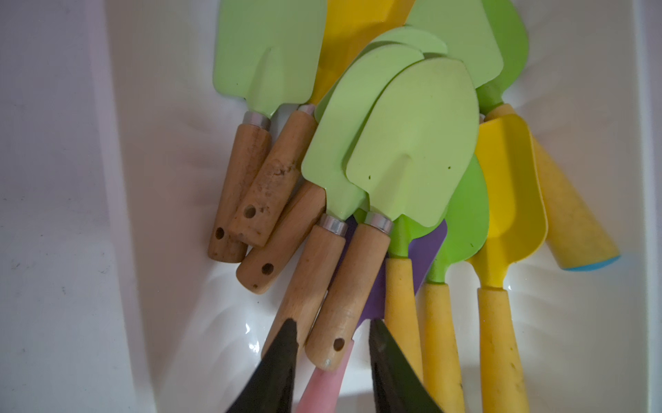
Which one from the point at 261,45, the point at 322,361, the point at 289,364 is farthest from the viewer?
the point at 261,45

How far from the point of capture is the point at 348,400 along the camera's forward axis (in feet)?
0.566

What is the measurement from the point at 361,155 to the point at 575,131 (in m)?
0.129

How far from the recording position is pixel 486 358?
0.496 ft

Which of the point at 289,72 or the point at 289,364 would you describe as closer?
the point at 289,364

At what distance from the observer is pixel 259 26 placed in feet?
0.473

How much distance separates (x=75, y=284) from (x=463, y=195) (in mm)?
260

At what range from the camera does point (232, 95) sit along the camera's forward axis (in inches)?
6.13

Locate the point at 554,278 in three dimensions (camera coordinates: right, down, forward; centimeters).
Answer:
(15.1, 4.8, 15.6)

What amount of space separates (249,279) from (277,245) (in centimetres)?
2.4

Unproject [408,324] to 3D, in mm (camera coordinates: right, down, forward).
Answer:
(43, 64, 130)

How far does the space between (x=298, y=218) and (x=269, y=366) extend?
82 millimetres

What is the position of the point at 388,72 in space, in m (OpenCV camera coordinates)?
(0.030, -0.064, 0.121)

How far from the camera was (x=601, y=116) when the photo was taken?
12.5cm

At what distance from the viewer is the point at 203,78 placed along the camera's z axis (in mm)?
150

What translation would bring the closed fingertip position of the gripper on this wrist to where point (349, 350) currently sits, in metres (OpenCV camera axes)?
(0.010, 0.030, 0.040)

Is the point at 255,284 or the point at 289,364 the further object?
the point at 255,284

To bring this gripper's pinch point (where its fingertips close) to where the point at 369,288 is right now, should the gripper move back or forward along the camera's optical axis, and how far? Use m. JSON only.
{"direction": "forward", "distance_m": 0.038}

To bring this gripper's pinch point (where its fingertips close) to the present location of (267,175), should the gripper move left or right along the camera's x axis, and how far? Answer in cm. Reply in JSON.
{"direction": "left", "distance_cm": 3.7}

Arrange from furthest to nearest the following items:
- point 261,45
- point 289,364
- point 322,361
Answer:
point 261,45
point 322,361
point 289,364

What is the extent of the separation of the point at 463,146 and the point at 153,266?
0.161 meters

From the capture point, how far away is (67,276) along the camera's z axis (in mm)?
152

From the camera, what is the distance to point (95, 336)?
0.155m

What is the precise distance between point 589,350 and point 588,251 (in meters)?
0.069

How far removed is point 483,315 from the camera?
157 millimetres

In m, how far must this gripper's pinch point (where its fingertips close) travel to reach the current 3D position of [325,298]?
0.041

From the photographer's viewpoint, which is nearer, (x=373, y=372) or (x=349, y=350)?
(x=373, y=372)
